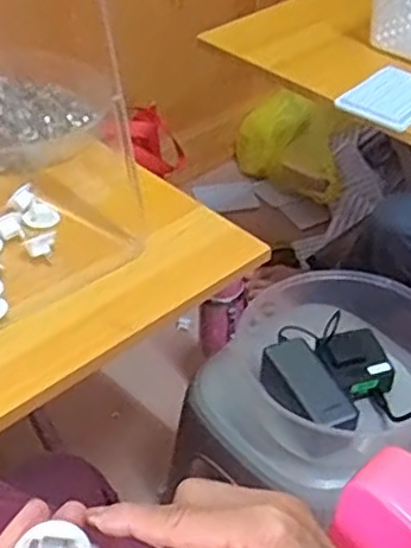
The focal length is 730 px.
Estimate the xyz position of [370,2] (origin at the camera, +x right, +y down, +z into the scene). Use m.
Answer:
(0.230, -0.376, 1.022)

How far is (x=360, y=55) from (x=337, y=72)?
6.7cm

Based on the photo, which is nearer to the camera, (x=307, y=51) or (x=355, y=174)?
(x=307, y=51)

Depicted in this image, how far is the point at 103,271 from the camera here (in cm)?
68.2

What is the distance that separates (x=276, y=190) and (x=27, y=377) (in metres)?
1.15

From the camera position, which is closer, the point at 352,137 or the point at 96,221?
the point at 96,221

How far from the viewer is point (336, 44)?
44.46 inches

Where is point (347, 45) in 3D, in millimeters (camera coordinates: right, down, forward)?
(216, -345, 1112)

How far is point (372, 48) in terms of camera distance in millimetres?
1079

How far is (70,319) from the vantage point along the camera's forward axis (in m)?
0.64

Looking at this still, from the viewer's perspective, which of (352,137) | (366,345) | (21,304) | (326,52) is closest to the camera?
(21,304)

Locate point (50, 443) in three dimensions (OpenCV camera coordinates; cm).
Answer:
(-20.3, 22.4, 97.6)

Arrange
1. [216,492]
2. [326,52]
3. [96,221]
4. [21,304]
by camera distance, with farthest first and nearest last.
1. [326,52]
2. [96,221]
3. [21,304]
4. [216,492]

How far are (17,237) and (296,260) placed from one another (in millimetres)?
774

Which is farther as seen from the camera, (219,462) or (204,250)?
(219,462)

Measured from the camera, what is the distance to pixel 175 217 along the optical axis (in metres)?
0.73

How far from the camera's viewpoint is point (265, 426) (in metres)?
0.79

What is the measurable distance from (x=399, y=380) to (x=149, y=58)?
40.19 inches

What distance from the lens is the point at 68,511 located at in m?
0.33

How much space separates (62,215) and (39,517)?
0.46m

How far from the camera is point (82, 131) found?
0.89 metres

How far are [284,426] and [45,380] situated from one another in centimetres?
29.2

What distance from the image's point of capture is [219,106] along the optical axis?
1657 millimetres
